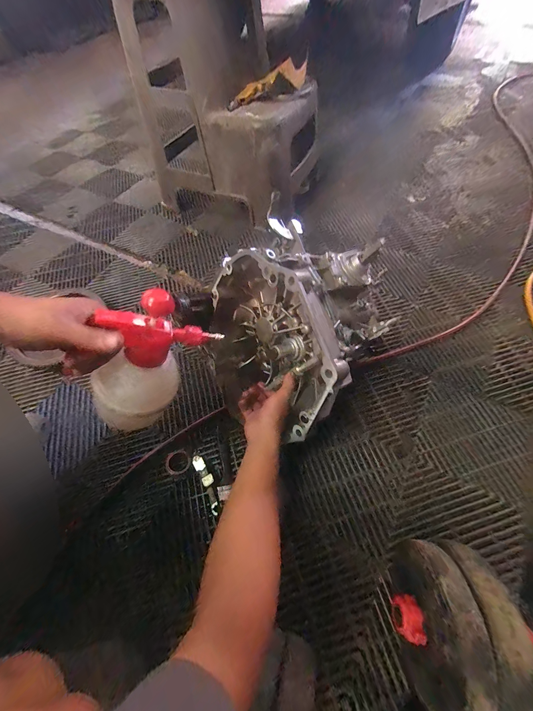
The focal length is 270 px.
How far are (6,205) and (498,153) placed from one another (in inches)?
76.51

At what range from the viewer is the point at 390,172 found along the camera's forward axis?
1.05 meters

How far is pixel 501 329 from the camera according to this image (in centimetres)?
67.4

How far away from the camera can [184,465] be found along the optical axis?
564 millimetres

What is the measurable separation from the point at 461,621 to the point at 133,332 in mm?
468

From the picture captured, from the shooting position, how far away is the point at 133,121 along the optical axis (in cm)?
125.5

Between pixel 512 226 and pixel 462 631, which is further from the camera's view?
pixel 512 226

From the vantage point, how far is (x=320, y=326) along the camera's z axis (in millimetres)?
367

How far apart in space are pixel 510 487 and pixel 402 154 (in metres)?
1.24

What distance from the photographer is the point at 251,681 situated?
0.737 ft

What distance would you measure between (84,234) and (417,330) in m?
1.13

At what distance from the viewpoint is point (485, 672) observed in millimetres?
269

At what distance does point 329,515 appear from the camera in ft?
1.65

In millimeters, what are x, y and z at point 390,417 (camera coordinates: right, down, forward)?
(272, 137, 592)

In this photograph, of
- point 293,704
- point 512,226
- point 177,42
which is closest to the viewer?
point 293,704

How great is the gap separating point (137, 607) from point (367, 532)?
403mm

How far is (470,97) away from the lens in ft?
4.22

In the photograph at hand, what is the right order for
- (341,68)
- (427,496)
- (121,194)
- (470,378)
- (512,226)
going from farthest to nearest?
(341,68)
(121,194)
(512,226)
(470,378)
(427,496)

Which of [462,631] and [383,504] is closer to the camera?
[462,631]

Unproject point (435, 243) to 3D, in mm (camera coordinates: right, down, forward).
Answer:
(536, -355, 859)

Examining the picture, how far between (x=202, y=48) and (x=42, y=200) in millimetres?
824

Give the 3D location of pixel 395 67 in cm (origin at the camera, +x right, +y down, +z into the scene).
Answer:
(66.9, -148.8, 139.9)
